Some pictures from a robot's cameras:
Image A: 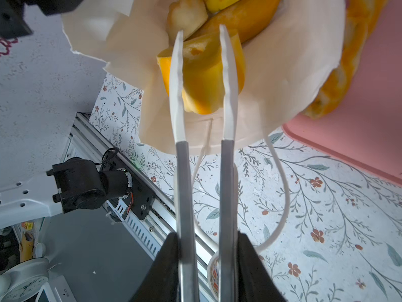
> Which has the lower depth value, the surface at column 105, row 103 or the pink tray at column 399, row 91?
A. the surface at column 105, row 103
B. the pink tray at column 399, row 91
B
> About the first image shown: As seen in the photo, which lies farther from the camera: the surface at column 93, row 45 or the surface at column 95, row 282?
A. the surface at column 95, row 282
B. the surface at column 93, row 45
A
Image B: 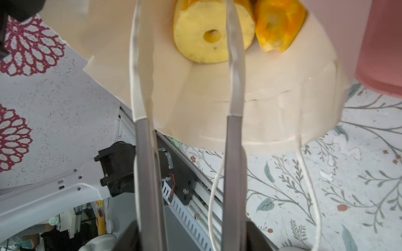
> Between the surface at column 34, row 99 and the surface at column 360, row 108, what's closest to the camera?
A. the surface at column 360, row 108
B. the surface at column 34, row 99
A
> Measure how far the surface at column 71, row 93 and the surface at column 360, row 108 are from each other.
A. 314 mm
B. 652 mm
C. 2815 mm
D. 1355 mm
B
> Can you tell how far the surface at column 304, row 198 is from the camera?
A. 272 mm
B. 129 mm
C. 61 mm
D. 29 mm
A
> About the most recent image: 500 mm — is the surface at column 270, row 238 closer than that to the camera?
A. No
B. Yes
B
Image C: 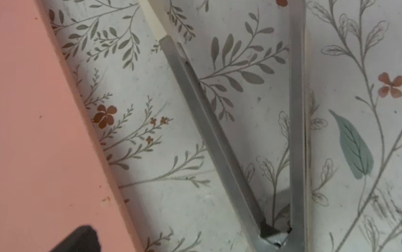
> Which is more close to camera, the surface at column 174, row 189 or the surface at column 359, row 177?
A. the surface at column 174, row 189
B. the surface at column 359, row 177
B
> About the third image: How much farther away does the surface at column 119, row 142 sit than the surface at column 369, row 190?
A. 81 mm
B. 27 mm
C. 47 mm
C
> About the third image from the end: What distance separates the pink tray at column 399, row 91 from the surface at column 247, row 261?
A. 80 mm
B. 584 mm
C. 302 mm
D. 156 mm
C
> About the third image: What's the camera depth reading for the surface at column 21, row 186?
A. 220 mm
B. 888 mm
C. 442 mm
A
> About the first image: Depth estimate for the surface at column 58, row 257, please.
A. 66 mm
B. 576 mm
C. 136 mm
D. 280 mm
B
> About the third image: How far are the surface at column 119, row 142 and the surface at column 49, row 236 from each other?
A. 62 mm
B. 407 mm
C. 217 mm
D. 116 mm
A
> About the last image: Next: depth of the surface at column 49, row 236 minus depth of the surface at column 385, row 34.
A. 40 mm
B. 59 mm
B
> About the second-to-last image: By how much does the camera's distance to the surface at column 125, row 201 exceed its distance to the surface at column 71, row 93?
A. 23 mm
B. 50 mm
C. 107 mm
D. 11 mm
C
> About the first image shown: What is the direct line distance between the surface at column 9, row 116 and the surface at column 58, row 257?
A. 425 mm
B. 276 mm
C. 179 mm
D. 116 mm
A
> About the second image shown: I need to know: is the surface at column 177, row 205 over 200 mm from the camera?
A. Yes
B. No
A
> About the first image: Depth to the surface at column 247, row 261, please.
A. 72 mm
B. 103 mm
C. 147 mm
A
